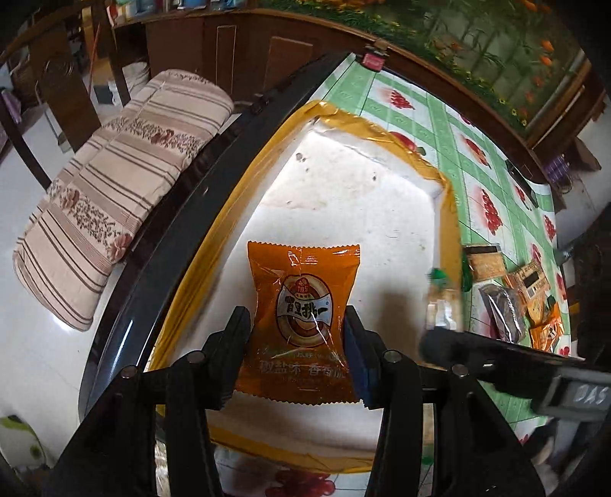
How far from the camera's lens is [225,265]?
16.8 cm

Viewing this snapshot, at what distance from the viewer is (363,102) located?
0.323 meters

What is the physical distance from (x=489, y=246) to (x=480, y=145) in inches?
14.97

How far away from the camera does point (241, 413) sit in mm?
127

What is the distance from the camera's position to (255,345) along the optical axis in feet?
0.342

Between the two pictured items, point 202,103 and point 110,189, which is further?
point 202,103

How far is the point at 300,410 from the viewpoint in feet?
0.442

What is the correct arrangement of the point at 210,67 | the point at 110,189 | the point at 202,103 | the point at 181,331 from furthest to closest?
the point at 210,67
the point at 202,103
the point at 110,189
the point at 181,331

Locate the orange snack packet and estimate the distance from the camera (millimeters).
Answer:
(304,321), 107 millimeters

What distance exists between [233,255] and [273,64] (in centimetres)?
132.5

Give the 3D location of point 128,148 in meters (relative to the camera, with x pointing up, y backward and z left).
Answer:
(0.247, -0.427, 0.398)

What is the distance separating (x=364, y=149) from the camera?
24.2cm

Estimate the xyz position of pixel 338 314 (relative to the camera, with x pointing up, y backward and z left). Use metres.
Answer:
(-0.031, -0.109, -0.022)

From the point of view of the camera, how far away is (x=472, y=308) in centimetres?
20.5

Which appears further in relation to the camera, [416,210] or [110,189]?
[110,189]

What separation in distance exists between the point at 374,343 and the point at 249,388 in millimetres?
63

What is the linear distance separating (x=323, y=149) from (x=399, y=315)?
0.184 m

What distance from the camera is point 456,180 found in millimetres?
293

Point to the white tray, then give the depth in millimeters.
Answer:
(343, 198), 219 millimeters
